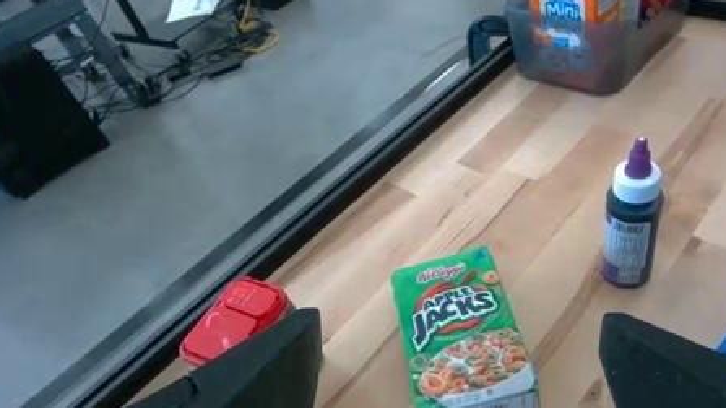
Q1. With x increasing rightward, is the step dx from the image centre to the purple-capped dark bottle at pixel (629, 215) positive?
A1. yes

Q2. If the gripper's shell got scuffed by the purple-capped dark bottle at pixel (629, 215), which side, right or left in the camera's view, would the scuff least likely be on?
A2. left

